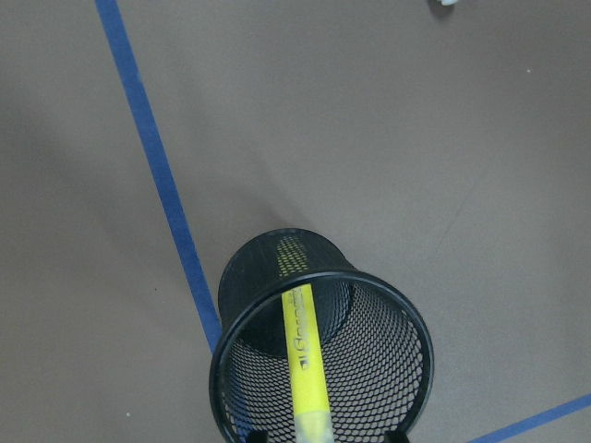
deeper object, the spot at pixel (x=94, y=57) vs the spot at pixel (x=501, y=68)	The spot at pixel (x=501, y=68).
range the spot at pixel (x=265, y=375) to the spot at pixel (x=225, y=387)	7.1 cm.
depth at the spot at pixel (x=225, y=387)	17.5 cm.
